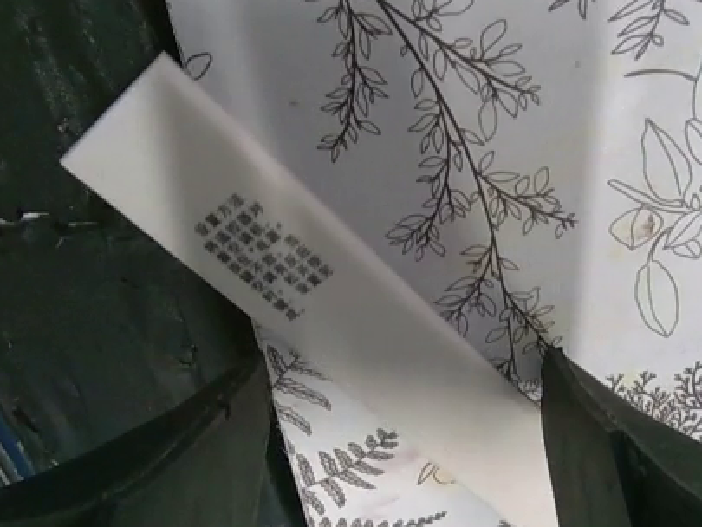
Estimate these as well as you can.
Q1. camera to the surface at (377, 132) distance pls
I need it in metres.
A1. 0.119 metres

Q2. Work out how far the surface at (420, 113) is from the camera's viewpoint. I need it in metres.
A2. 0.117 metres

Q3. Calculate the distance from the surface at (416, 371) to the surface at (359, 344). I need it in metres.
A3. 0.014 metres

Q4. Please tell me the depth of the surface at (416, 371) as seen from the camera. I need it in metres.
A4. 0.148 metres

Q5. Estimate how far from the lens the surface at (359, 344) is. I need it in metres.
A5. 0.145 metres

Q6. Estimate depth: the surface at (279, 120). I need it in metres.
A6. 0.119 metres

